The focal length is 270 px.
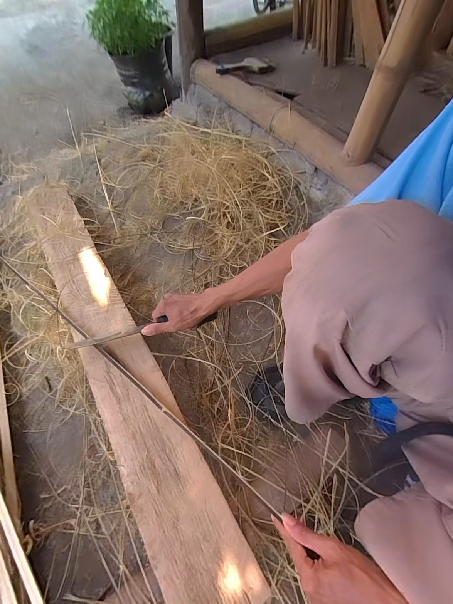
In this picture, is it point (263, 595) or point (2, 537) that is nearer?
point (263, 595)

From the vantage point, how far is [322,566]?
1.005 feet

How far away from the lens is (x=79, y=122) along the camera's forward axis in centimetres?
120.4

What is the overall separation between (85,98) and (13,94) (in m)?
0.376

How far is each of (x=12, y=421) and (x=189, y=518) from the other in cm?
43.0

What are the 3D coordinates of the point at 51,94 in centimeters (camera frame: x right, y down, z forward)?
(-87.7, -102.5, 132.2)

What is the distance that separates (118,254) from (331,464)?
728mm

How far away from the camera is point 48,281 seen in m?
0.703

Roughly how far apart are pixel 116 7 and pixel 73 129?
1.513ft

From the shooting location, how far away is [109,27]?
3.241ft

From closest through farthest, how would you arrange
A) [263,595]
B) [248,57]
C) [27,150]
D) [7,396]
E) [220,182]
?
[263,595], [7,396], [220,182], [248,57], [27,150]

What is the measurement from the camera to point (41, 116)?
1.218m

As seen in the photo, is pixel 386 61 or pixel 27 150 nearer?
pixel 386 61

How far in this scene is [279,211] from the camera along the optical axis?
2.668 ft

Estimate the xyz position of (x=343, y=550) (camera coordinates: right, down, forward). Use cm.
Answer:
(13.8, 29.6, 31.0)

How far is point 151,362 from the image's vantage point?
51.2 centimetres

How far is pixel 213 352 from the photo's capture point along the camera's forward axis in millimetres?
616

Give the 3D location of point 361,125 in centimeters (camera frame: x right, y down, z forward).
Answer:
(30.3, -39.9, 63.3)

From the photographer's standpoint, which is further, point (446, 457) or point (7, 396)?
point (7, 396)

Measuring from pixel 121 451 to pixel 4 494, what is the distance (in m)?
0.222

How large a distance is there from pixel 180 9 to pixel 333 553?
54.23 inches

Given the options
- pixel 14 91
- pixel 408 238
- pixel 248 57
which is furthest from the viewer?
pixel 14 91

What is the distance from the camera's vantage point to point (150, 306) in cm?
68.9
